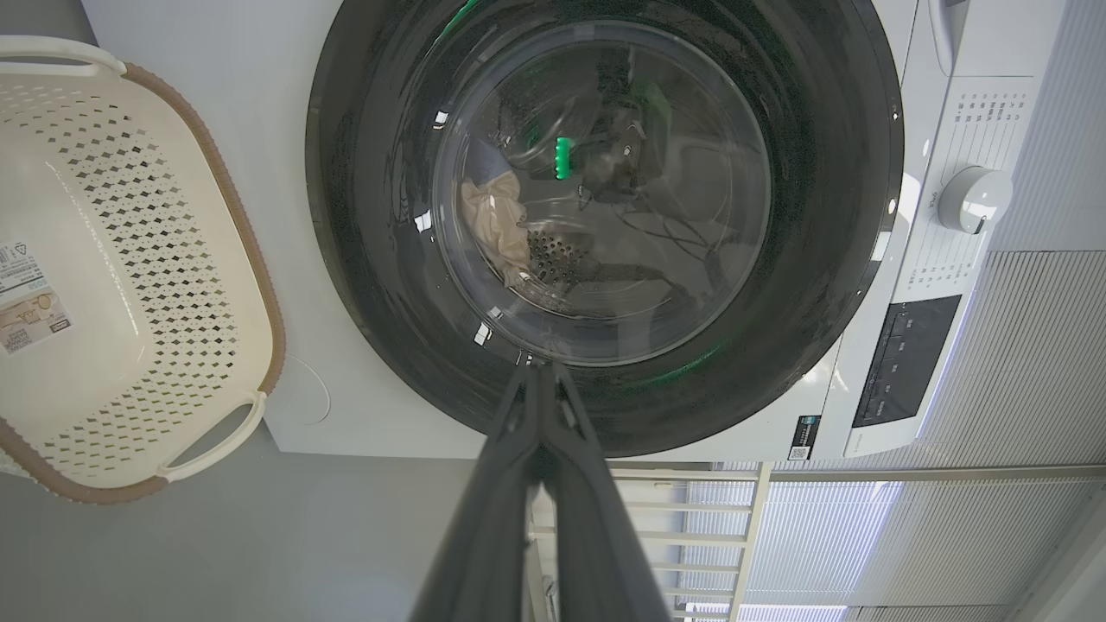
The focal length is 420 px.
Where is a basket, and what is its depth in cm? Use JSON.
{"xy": [143, 333], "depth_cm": 41.3}
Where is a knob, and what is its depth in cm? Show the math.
Pixel: (977, 193)
Edges: (942, 193), (1007, 207)
Span in pixels = sqrt((1007 - 942)**2 + (207 - 193)**2) = 66 px
Real span ~ 4.9 cm
Depth = focal length * real span / span in pixels = 420 * 4.9 / 66 = 31.2 cm
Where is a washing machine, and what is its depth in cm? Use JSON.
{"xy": [493, 184], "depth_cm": 44.8}
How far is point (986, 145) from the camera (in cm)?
31.8
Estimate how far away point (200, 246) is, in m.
0.393
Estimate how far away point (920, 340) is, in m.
0.385
